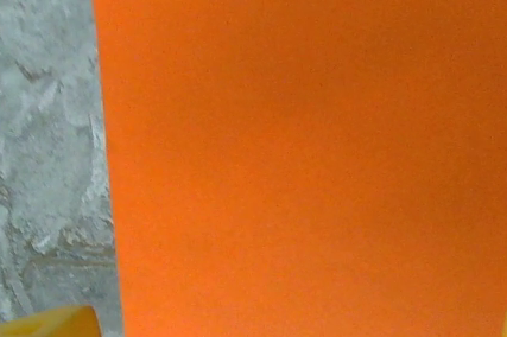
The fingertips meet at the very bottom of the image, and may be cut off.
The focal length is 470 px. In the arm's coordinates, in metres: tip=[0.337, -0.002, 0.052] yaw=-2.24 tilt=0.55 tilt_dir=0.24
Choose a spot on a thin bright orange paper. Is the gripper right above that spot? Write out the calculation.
Thin bright orange paper: pixel (371, 148)
Where the gripper would land: (360, 264)
Offset right in the picture ≈ 0.004 m
Offset up in the picture ≈ 0.032 m
Picture right, in the arm's axes = (cos(yaw), sin(yaw)) = (cos(-2.24), sin(-2.24)) = (-0.620, -0.784)
Picture up, in the arm's axes = (-sin(yaw), cos(yaw)) = (0.784, -0.620)
Move = offset right * picture right + offset up * picture up = 0.004 * (-0.620, -0.784) + 0.032 * (0.784, -0.620) = (0.023, -0.023) m
Goal = tip + move = (0.337, -0.002) + (0.023, -0.023) = (0.360, -0.025) m
Distance to move = sqrt(0.023^2 + (-0.023)^2) = 0.033 m
Lined up (within 0.02 m)? 0.033 >= 0.02, so no
